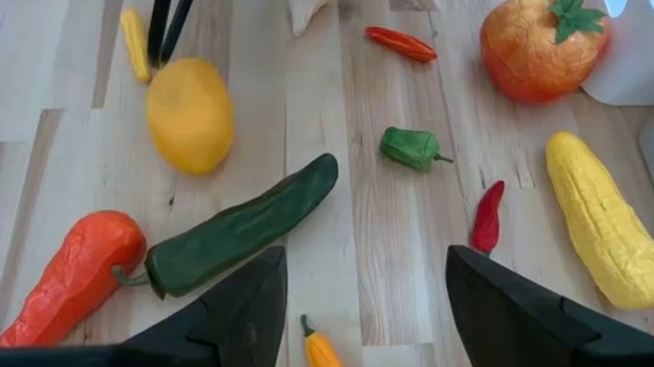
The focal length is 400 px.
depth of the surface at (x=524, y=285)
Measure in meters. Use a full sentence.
From the viewpoint of this photo, the surface at (x=524, y=285) is 0.079 m away.
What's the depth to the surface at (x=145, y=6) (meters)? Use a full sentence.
The distance between the lens and the surface at (x=145, y=6) is 0.332 m.
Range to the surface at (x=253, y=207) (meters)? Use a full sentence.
The surface at (x=253, y=207) lies at roughly 0.239 m from the camera.
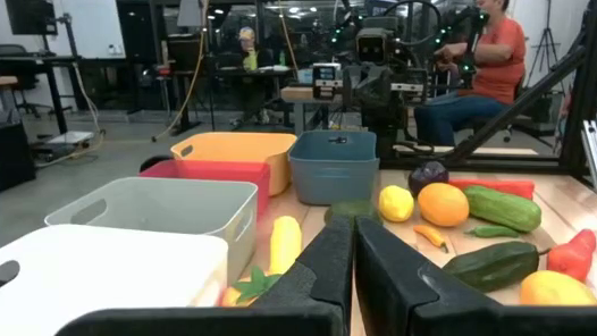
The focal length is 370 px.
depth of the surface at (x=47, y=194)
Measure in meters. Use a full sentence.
From the viewpoint of this photo, the surface at (x=47, y=194) is 3.059 m away.
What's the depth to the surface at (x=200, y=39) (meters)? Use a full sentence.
The distance between the lens and the surface at (x=200, y=39) is 4.074 m.
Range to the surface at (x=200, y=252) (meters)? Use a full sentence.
The surface at (x=200, y=252) lies at roughly 0.336 m from the camera.
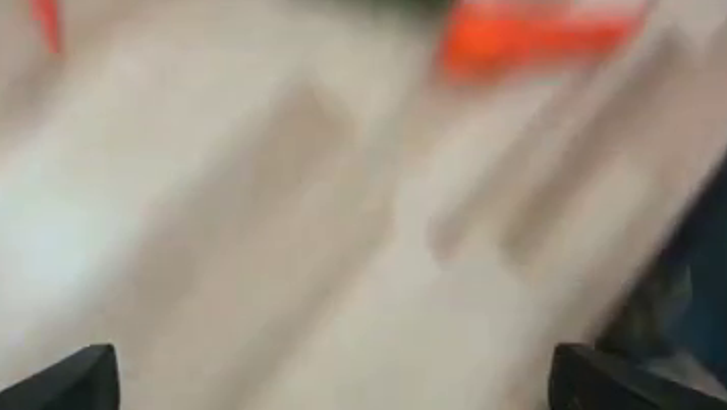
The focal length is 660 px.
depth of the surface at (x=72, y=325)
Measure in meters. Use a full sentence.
From the viewpoint of this photo, the surface at (x=72, y=325) is 0.322 m away.
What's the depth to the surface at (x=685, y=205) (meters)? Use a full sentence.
The distance between the lens and the surface at (x=685, y=205) is 0.451 m.
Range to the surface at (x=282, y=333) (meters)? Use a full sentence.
The surface at (x=282, y=333) lies at roughly 0.353 m from the camera.
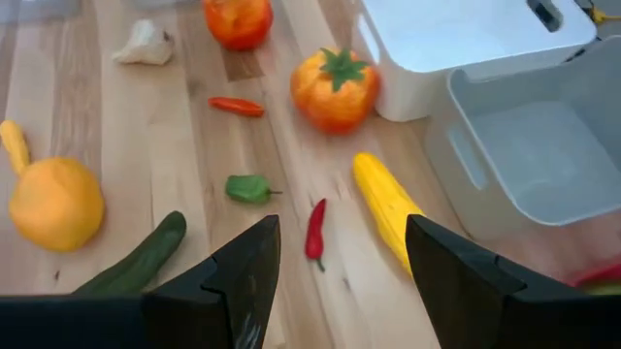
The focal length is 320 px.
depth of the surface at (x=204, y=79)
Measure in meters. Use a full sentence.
From the viewpoint of this photo, the surface at (x=204, y=79) is 0.342 m away.
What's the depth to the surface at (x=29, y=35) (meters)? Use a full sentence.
The distance between the lens and the surface at (x=29, y=35) is 0.360 m.
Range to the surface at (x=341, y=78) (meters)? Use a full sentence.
The surface at (x=341, y=78) lies at roughly 0.269 m from the camera.
